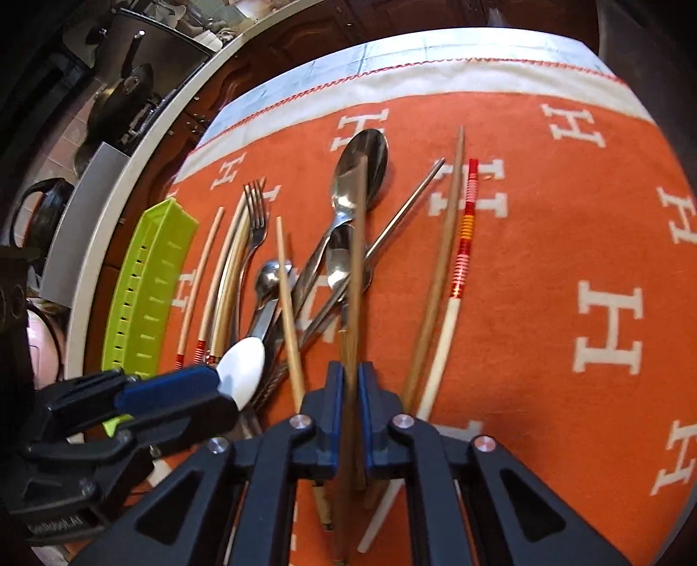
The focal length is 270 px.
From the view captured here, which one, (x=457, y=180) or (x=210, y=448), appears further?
(x=457, y=180)

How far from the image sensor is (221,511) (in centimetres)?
4.7

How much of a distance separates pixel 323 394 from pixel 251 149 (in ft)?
0.934

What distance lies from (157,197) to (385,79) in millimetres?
517

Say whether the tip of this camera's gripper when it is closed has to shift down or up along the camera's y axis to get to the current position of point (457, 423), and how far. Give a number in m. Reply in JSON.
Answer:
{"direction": "down", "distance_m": 0.021}

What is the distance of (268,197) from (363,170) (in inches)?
4.00

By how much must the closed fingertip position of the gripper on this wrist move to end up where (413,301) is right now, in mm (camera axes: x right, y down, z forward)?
(32, -36, 5)

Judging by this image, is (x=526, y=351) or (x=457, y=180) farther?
(x=457, y=180)

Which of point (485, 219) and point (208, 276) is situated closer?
point (485, 219)

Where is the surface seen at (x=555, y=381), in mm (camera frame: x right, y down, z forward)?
(95, 38, 92)

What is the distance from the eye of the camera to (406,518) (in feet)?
0.332

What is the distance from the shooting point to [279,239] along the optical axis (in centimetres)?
17.9

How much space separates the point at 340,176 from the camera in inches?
6.27

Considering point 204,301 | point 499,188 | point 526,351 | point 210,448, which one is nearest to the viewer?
point 210,448

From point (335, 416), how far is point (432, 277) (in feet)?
0.270

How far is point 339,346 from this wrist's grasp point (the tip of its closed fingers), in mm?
21

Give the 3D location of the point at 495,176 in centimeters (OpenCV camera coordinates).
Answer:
(8.7, -7.4, 12.9)

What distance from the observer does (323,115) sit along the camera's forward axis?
217mm

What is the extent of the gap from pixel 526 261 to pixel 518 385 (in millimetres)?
61

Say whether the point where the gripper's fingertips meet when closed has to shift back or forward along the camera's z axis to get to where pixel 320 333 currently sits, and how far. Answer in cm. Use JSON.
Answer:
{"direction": "forward", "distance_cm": 2.4}

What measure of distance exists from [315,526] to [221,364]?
11.9 centimetres

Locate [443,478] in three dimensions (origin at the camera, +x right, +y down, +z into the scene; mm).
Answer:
(24, 45, 53)

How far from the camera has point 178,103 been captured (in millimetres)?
400

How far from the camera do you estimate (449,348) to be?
120 millimetres

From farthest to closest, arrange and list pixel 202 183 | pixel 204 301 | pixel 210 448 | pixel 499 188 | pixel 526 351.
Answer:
pixel 202 183 > pixel 204 301 > pixel 499 188 > pixel 526 351 > pixel 210 448

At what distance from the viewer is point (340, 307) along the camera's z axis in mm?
150

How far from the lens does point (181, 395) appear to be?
0.352ft
